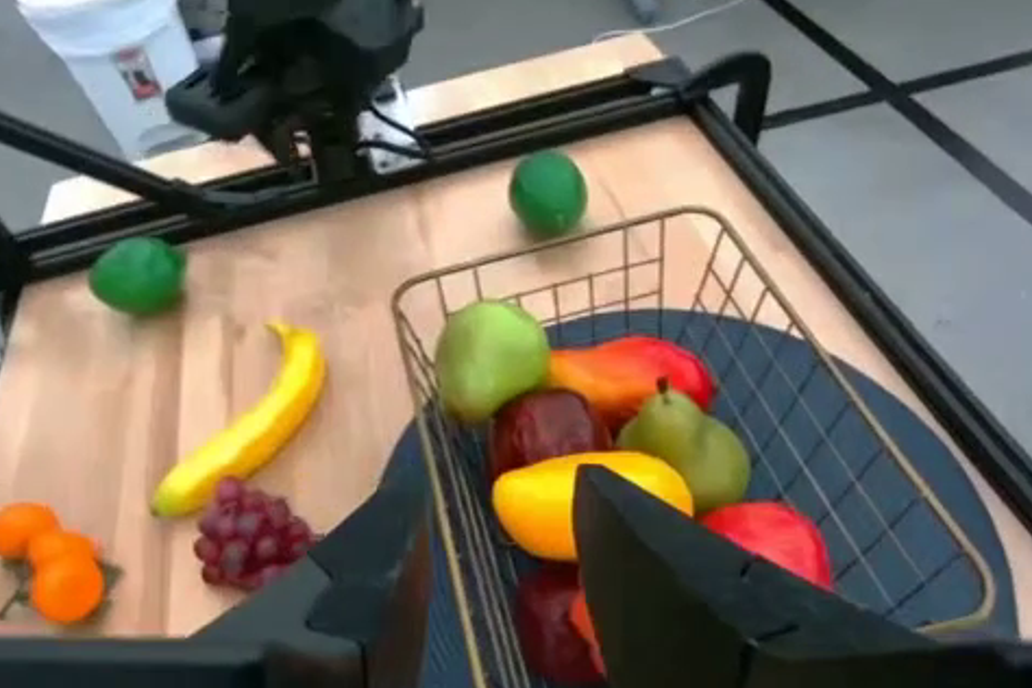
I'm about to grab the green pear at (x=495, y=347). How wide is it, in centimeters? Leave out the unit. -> 7.6
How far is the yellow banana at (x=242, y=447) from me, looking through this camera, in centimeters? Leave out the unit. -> 51.5
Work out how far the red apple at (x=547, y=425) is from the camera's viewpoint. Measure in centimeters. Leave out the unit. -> 42.7
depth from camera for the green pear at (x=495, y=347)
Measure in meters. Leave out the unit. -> 0.437
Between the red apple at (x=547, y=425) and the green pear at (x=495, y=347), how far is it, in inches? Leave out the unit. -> 2.3
